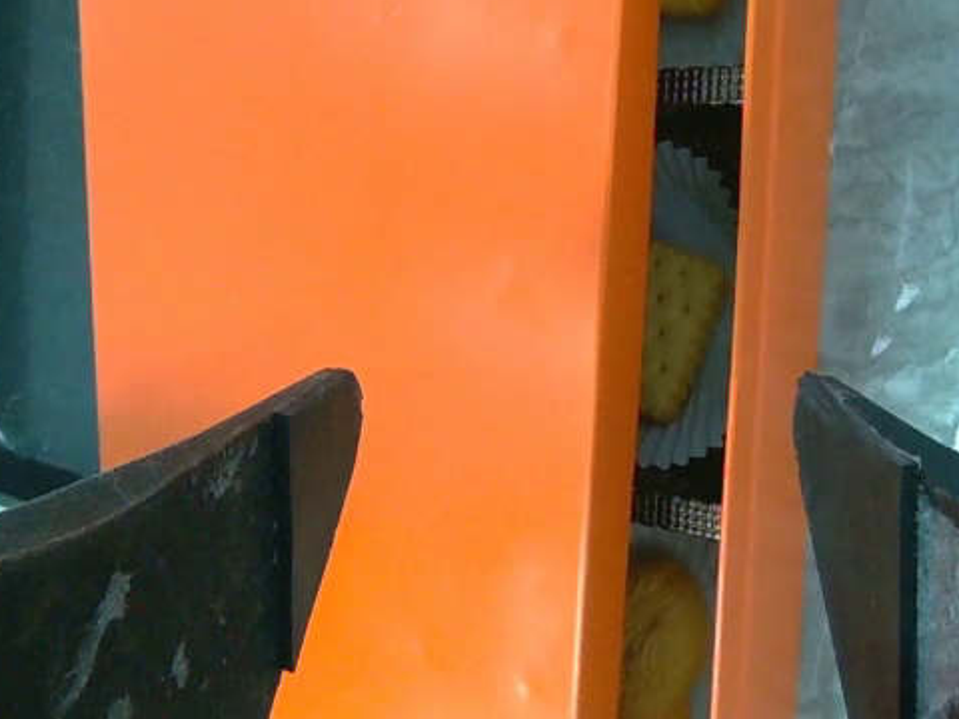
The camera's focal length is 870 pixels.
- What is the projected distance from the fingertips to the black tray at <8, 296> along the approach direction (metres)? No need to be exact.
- approx. 0.19 m
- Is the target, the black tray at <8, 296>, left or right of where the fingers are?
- left
